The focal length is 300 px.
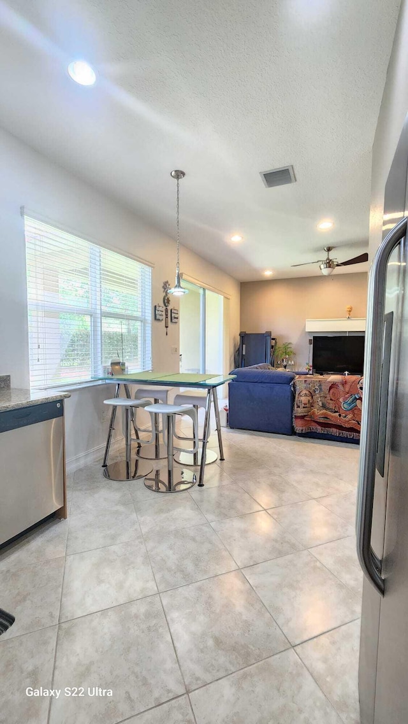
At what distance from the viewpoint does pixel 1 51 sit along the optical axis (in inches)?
61.6

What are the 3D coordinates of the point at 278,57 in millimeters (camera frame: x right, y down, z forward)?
(397, -1617, 1593)

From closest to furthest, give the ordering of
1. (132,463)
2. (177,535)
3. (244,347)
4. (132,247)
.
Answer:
(177,535), (132,463), (132,247), (244,347)

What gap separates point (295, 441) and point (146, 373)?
197cm

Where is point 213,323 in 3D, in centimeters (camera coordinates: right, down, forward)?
(20, -84, 650)

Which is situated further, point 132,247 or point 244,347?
point 244,347

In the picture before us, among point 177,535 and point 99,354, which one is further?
point 99,354

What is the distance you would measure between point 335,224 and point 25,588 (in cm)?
454

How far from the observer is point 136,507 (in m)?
2.19

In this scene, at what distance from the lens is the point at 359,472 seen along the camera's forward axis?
60 cm

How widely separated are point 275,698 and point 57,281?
2.89m

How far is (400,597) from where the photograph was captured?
0.52 meters

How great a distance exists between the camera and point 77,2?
134cm

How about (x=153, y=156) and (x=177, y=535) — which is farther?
(x=153, y=156)

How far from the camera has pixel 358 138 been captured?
2209 millimetres

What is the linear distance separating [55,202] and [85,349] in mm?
1313

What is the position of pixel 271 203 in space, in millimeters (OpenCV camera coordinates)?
(735, -1719, 3252)

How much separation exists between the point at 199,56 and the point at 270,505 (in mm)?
2803

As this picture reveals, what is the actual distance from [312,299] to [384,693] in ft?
22.5

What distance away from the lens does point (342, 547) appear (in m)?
1.76

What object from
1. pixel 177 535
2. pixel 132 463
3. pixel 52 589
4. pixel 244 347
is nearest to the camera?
pixel 52 589

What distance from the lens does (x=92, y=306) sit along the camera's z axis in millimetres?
3031

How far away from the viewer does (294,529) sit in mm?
1931
